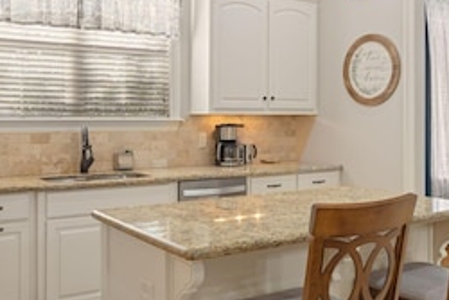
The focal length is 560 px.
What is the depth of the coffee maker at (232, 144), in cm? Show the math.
Edges: (230, 123), (230, 166)
Actual size: about 37.0 cm
Apparent size = 166 - 123 = 43 px
Distance = focal length * actual size / apparent size = 560 * 37.0 / 43 = 481.9 cm
